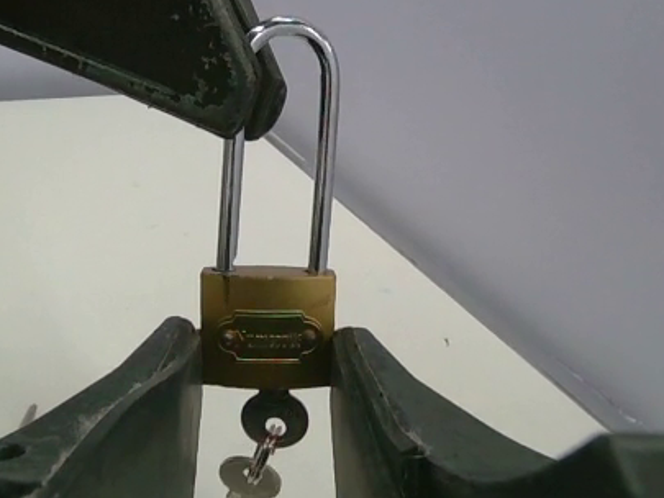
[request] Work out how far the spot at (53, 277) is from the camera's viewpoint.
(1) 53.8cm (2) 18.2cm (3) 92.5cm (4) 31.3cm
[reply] (1) 53.8cm
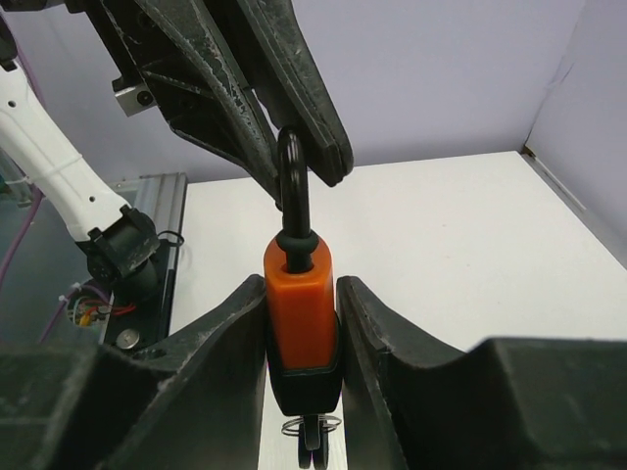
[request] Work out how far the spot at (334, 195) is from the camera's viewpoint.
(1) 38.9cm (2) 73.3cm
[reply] (2) 73.3cm
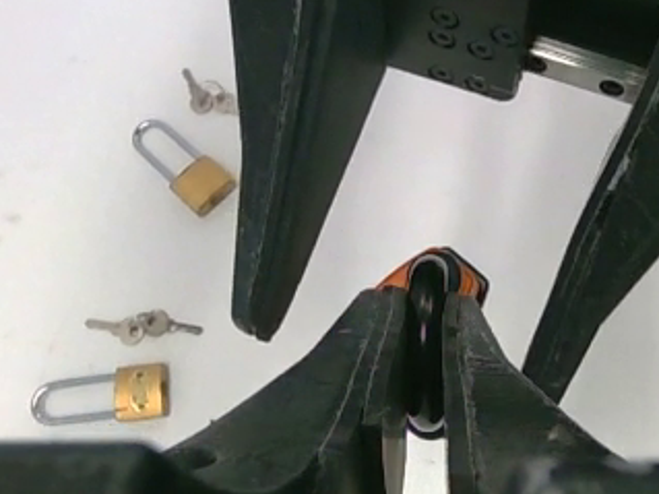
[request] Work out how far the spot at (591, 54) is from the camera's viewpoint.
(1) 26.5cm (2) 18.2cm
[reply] (2) 18.2cm
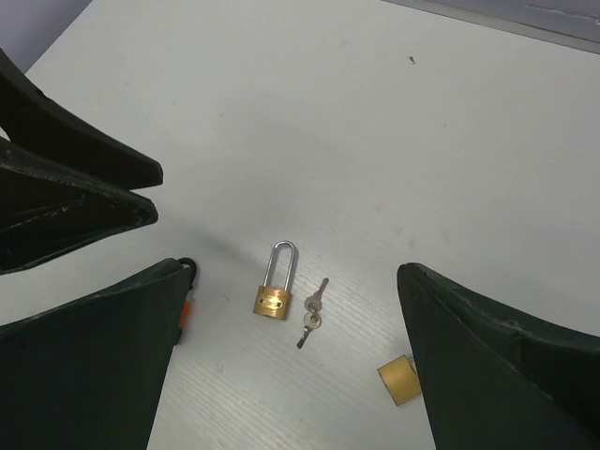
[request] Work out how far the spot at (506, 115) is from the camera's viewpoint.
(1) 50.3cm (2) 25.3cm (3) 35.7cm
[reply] (3) 35.7cm
